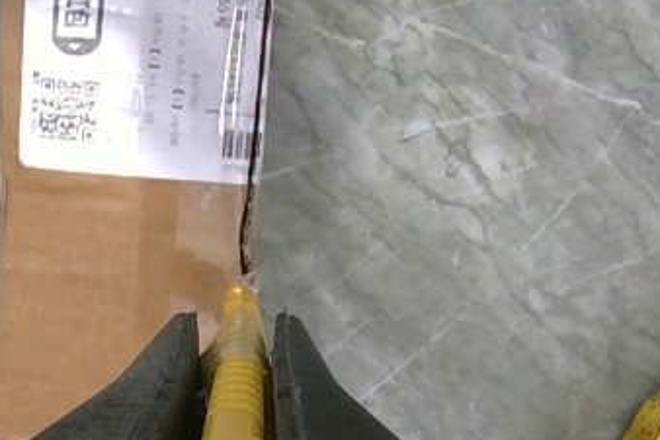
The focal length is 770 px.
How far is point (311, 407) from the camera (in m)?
0.10
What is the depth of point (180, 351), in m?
0.12
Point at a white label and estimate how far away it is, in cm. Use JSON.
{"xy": [145, 12], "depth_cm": 19.8}
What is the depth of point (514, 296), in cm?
29.5
